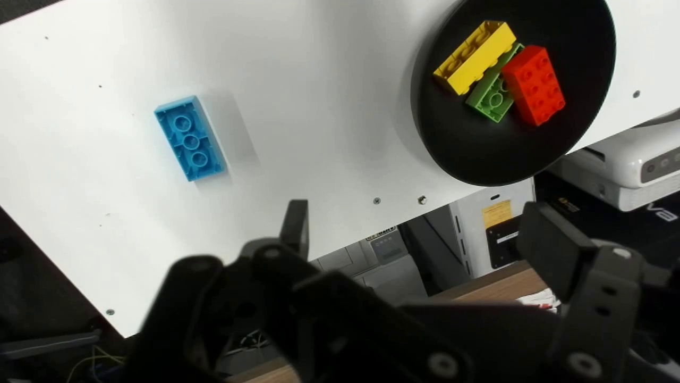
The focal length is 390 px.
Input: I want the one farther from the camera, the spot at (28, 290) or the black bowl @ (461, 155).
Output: The spot at (28, 290)
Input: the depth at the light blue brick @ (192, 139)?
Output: 33.4 centimetres
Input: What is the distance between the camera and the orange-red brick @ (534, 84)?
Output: 33.6 centimetres
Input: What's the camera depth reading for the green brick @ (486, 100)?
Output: 35.7 centimetres
